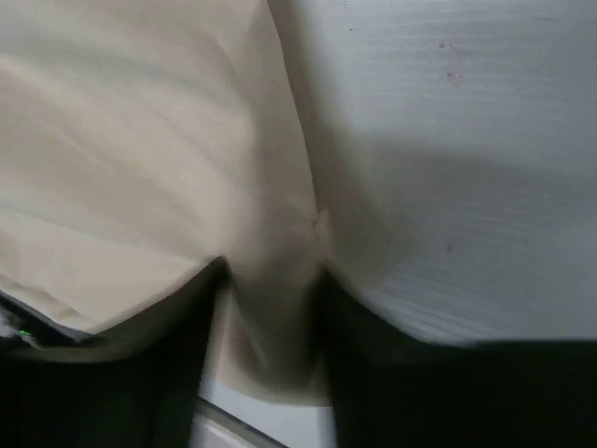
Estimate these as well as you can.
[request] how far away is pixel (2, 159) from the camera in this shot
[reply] 204 millimetres
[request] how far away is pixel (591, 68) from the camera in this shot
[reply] 82 millimetres
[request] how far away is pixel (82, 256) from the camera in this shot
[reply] 222 millimetres
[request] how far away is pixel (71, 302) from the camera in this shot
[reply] 242 millimetres
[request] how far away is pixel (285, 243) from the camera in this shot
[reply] 128 millimetres
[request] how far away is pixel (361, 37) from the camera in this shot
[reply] 100 millimetres
